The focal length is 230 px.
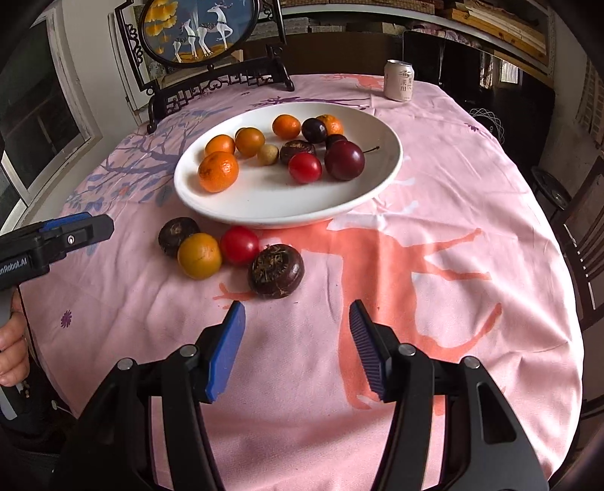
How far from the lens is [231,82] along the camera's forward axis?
478mm

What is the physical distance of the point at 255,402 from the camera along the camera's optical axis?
11.9 centimetres

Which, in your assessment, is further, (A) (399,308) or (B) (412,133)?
(B) (412,133)

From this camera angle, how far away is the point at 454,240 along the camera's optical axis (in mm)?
170

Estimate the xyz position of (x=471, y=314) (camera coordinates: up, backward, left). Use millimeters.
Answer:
(-50, -130, -126)

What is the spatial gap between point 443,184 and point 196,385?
268 mm

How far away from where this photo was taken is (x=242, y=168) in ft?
0.844

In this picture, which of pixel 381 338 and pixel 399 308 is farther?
pixel 399 308

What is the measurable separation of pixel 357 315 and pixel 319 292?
0.059 metres

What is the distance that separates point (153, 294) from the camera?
0.174 meters

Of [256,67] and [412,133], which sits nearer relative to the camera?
[412,133]

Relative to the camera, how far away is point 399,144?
0.209m

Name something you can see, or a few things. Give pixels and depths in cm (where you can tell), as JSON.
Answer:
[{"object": "dark round fruit", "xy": [276, 271], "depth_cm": 15.1}, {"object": "white plate", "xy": [385, 166]}, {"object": "pink cloth", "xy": [472, 227], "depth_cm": 17.5}]

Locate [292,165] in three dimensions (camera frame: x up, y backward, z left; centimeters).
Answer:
(7.7, -21.2, 0.6)

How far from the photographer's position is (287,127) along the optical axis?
0.267 metres

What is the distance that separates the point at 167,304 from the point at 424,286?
0.666 feet

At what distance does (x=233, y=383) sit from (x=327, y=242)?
128 millimetres

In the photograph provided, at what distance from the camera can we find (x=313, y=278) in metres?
0.170
